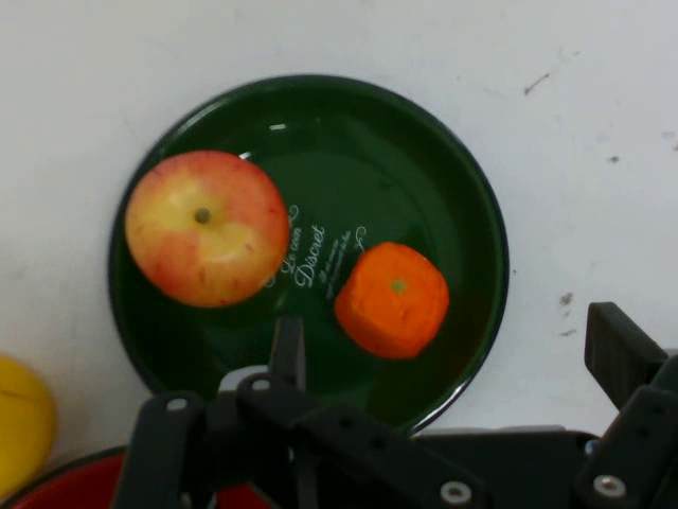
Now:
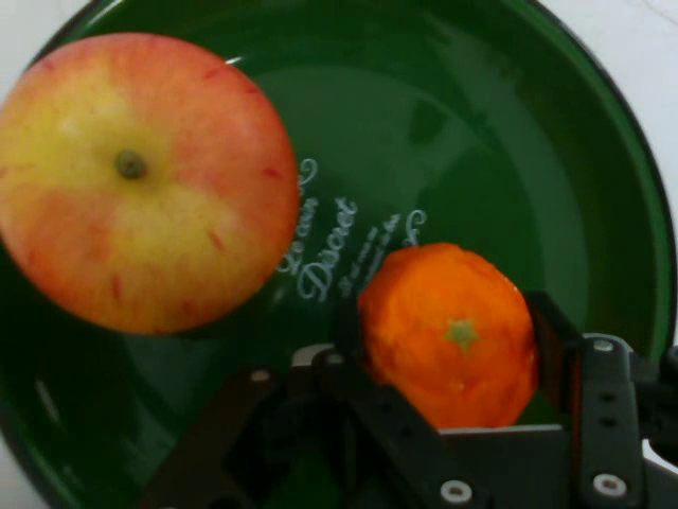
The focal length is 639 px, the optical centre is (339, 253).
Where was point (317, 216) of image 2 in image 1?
[301, 238]
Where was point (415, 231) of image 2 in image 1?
[361, 239]
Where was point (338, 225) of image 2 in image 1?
[315, 241]
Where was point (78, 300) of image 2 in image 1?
[184, 285]
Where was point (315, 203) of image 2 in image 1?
[299, 230]
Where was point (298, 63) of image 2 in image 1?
[281, 151]
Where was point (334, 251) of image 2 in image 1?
[314, 256]
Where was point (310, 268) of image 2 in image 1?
[301, 268]
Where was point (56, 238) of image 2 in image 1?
[172, 254]
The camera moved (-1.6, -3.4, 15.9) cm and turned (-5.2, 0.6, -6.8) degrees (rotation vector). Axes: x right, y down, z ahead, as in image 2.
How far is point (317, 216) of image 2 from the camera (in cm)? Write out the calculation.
Same point in image 1: (301, 238)
Lens distortion: small
Without the rotation = (301, 238) rotated by (5.2, -0.6, 6.8) degrees = (300, 175)
Shift in y = 175 - 216 = -41 px
Pixels from centre = 175 - 253 = -78 px
Depth = (focal length × move down - pixels from centre × move ahead) / shift = (639 × (-3.4) - (-78) × 15.9) / (-41) = (-2172.6 - (-1240.2)) / (-41) = -932.4 / (-41) = 22.7 cm
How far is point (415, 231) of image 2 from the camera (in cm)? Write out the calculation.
Same point in image 1: (361, 239)
Lens distortion: small
Without the rotation = (361, 239) rotated by (5.2, -0.6, 6.8) degrees = (359, 183)
Shift in x = 359 - 415 = -56 px
Pixels from centre = 359 - 339 = 20 px
Depth = (focal length × move right - pixels from centre × move ahead) / shift = (639 × (-1.6) - 20 × 15.9) / (-56) = (-1022.4 - 318) / (-56) = -1340.4 / (-56) = 23.9 cm
